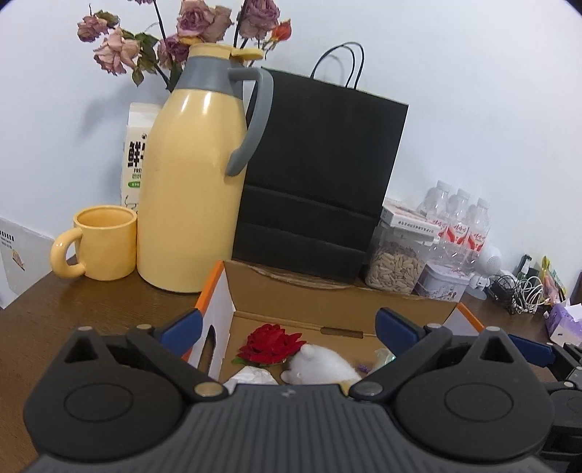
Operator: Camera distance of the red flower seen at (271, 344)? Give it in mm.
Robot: 230
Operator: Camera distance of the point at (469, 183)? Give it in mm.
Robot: 520
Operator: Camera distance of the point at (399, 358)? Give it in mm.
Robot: 73
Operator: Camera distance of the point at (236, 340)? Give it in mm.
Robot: 273
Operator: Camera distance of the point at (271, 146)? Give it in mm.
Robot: 410
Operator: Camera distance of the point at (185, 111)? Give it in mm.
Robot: 261
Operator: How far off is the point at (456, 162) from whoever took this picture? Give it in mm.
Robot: 506
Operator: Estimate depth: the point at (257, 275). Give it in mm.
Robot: 294
